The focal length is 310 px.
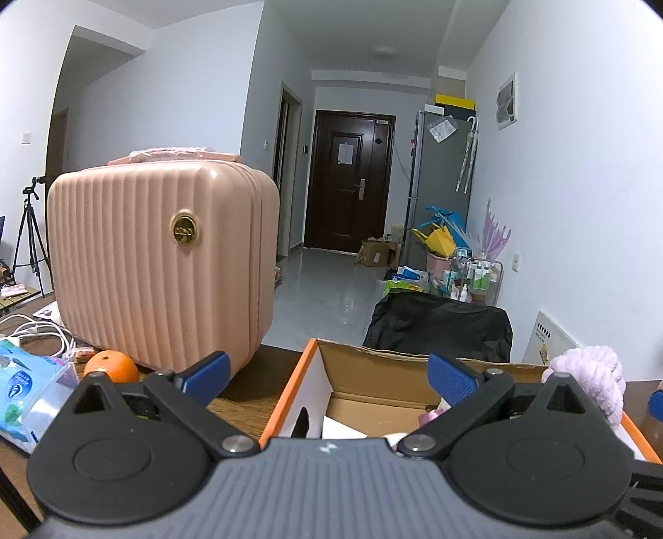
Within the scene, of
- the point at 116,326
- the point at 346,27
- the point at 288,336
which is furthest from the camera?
the point at 346,27

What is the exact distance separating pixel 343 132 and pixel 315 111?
0.552m

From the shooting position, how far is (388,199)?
14.205 ft

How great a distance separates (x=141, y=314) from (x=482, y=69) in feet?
9.950

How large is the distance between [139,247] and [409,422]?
32.4 cm

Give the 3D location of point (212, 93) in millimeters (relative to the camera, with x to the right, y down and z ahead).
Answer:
(-1021, -1592, 2210)

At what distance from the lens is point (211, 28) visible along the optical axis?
2.027m

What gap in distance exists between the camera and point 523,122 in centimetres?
139.1

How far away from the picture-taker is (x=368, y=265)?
3.995 meters

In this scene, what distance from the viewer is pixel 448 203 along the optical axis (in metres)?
2.609

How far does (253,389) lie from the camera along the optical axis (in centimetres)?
32.2

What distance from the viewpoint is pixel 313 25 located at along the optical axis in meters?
2.407

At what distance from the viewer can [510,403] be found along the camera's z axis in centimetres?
8.0

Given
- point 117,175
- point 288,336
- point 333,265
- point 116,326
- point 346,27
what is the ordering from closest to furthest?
point 117,175 → point 116,326 → point 288,336 → point 346,27 → point 333,265

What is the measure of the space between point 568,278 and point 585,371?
1.049 m

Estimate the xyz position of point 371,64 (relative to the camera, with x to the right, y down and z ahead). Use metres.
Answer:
(0.545, -2.782, 3.327)

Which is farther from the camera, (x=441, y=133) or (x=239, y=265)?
(x=441, y=133)

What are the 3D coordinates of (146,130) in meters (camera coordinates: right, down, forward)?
(-1.787, -1.424, 2.379)

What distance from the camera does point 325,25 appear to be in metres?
2.378

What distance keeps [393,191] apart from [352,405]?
4298 millimetres

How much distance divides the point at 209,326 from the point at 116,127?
135.61 inches

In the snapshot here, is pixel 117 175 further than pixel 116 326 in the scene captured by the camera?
No

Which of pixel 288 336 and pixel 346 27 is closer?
pixel 288 336
